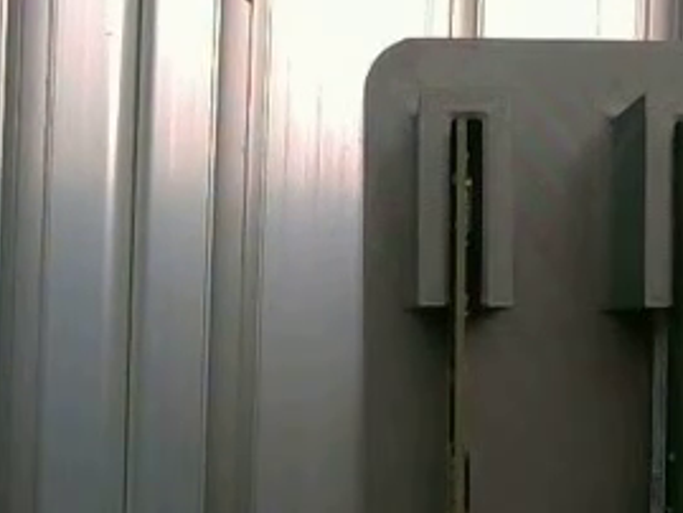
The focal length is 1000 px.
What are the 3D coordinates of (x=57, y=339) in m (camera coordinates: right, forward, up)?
(-0.053, 0.191, -0.016)

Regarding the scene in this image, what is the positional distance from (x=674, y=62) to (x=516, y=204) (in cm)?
3.9

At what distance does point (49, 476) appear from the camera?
0.618 feet

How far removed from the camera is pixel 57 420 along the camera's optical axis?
0.189 metres

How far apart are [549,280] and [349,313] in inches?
1.48

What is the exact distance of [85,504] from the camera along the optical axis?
0.188 m

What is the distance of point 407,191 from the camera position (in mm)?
185

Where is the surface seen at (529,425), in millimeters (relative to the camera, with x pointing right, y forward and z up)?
(34, 179, -31)

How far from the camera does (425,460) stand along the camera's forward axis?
18.1cm

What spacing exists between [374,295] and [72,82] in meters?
0.070

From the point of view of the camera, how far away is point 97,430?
189mm

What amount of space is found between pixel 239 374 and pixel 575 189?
71mm

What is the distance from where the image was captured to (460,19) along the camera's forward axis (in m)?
0.193

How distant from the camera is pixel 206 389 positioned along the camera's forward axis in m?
0.189

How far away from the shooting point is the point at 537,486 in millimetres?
178

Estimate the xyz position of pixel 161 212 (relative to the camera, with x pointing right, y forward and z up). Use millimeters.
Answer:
(-34, 192, 8)

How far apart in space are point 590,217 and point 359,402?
5.4 centimetres

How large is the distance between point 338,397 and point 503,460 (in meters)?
0.033
